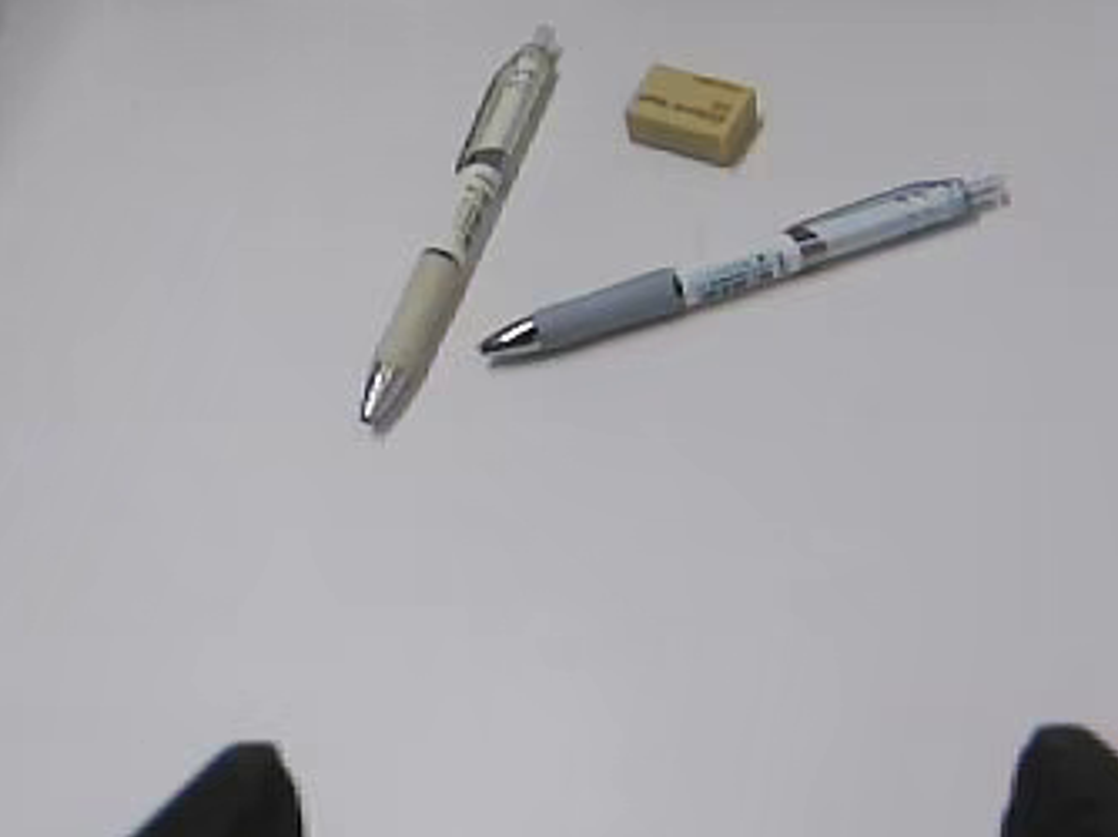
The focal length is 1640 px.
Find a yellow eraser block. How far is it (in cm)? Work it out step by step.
Pixel: (701, 115)
Endpoints: (634, 99), (754, 131)
Span in the image = sqrt((754 - 634)^2 + (131 - 99)^2) = 124 px
Physical span ≈ 3.4 cm
Distance = focal length * physical span / span in the image = 1640 * 3.4 / 124 = 45.0 cm
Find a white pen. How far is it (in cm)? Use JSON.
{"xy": [520, 88], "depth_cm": 46.6}
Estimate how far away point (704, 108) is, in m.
0.448
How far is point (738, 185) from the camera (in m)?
0.447
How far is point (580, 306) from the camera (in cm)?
41.7
